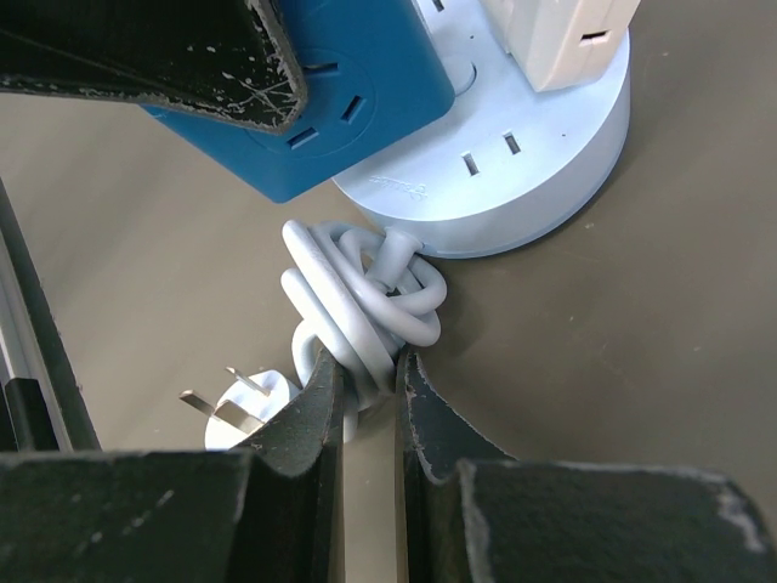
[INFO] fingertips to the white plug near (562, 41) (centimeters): 9.9
